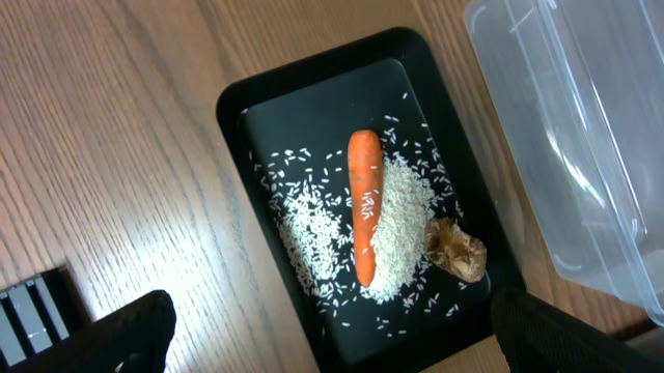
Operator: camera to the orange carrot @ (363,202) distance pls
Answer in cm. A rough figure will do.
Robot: Around 29 cm.
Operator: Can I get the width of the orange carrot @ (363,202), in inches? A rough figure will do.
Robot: Around 1 in, I'd say.
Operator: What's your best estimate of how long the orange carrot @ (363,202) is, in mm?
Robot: close to 137 mm
